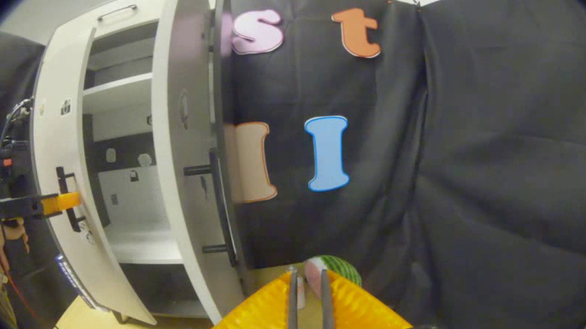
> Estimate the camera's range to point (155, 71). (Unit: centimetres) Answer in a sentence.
The camera sees point (155, 71) at a depth of 16.5 cm.
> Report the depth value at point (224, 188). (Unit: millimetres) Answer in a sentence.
The estimated depth of point (224, 188) from the camera is 425 mm.
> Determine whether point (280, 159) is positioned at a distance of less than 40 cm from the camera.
No
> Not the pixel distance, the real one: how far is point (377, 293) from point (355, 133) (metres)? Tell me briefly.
Straight-line distance, point (377, 293) to point (355, 133): 0.950 m.
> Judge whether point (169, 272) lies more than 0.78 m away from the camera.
No
